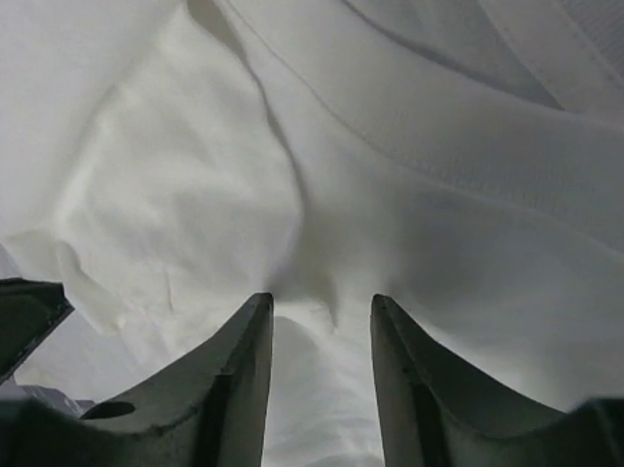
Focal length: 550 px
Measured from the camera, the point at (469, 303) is 13.1 centimetres away.
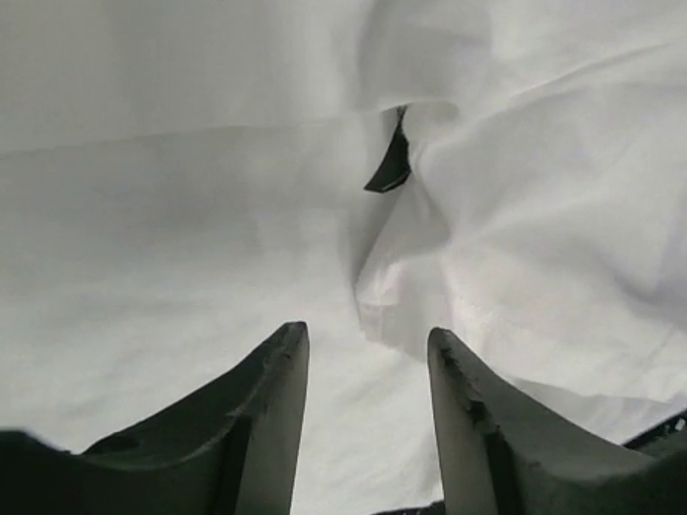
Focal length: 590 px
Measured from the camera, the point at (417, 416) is 24.0 centimetres away.
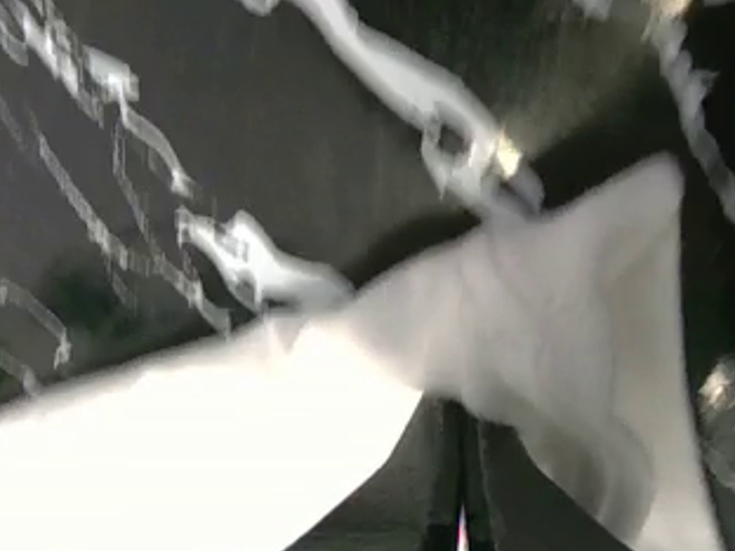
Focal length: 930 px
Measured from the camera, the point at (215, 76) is 13.8 centimetres away.
